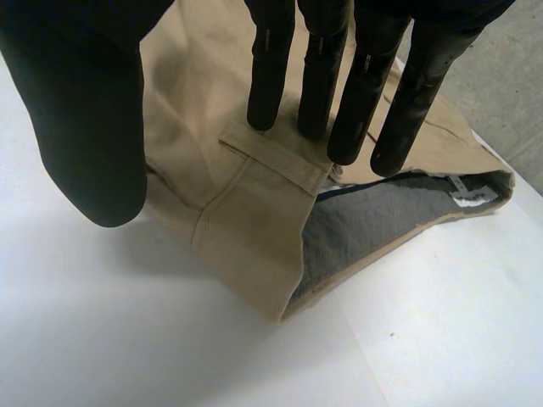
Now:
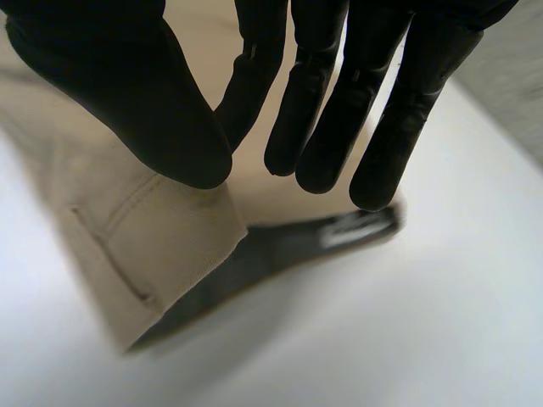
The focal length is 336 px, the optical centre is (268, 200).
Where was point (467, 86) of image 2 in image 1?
out of view
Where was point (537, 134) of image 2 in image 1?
out of view
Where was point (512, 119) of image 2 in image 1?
out of view
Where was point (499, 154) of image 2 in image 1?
out of view
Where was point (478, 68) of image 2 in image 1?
out of view
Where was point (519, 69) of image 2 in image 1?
out of view
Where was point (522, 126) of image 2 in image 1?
out of view
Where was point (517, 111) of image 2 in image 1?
out of view
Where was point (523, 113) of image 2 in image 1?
out of view
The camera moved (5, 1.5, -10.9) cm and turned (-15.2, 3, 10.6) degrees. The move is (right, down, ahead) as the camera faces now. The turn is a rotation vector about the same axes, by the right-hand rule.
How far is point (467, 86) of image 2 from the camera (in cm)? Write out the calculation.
In image 1: out of view, so can't triangulate
Estimated depth ≈ 61.0 cm
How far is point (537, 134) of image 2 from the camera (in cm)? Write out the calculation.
In image 1: out of view, so can't triangulate
Estimated depth ≈ 54.9 cm
